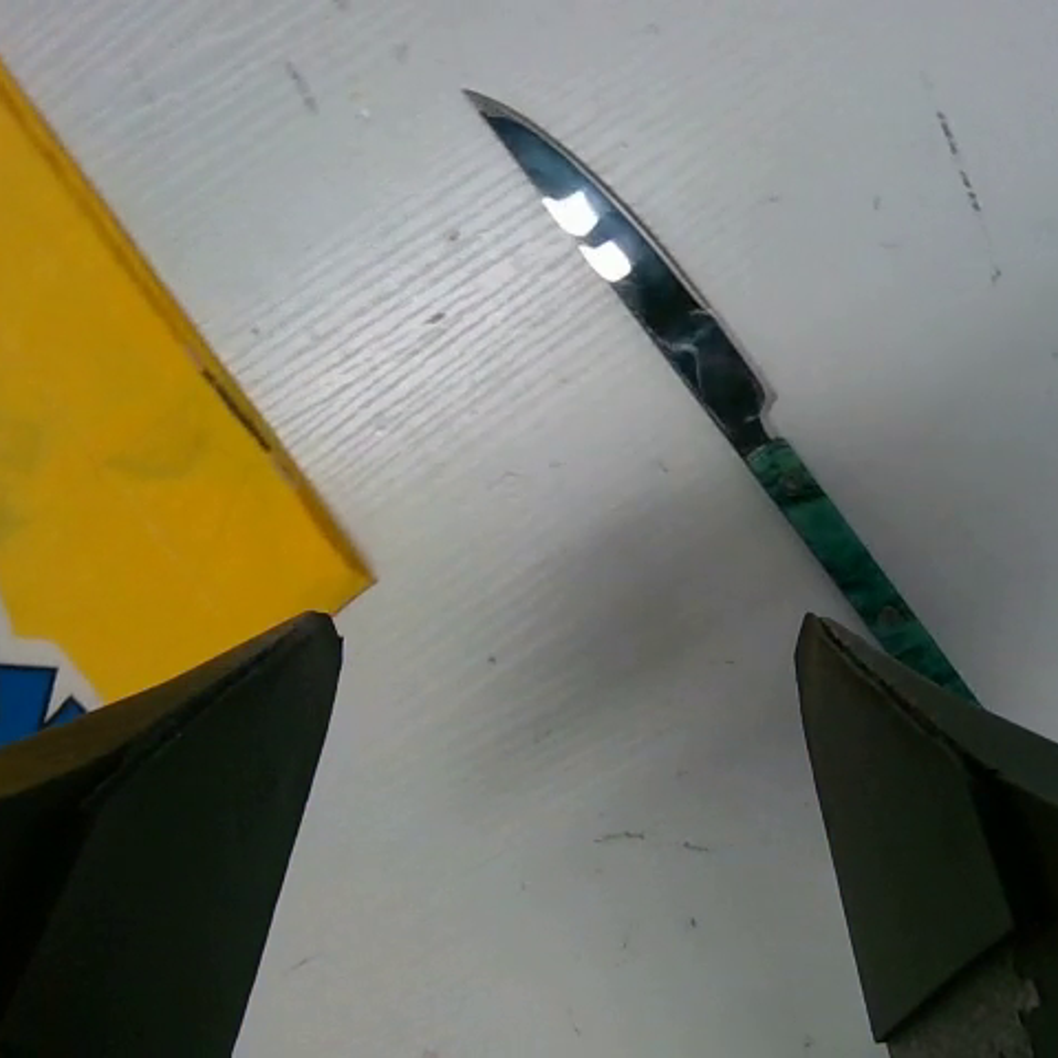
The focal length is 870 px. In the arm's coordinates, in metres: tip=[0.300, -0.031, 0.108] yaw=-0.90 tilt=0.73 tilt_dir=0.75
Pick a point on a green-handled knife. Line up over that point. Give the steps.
Green-handled knife: pixel (613, 241)
Going straight down, the gripper lands at: (606, 544)
Offset right in the image ≈ 0.001 m
Offset up in the image ≈ 0.082 m
Image right, in the arm's axes = (cos(yaw), sin(yaw)) = (cos(-0.90), sin(-0.90)) = (0.622, -0.783)
Image up, in the arm's axes = (-sin(yaw), cos(yaw)) = (0.783, 0.622)
Move = offset right × image right + offset up × image up = 0.001 × (0.622, -0.783) + 0.082 × (0.783, 0.622) = (0.065, 0.050) m
Goal = tip + move = (0.300, -0.031) + (0.065, 0.050) = (0.365, 0.019) m
Length of the move = √(0.065² + 0.050²) = 0.082 m
Already lined up (within 0.02 m)? 0.082 ≥ 0.02, so no
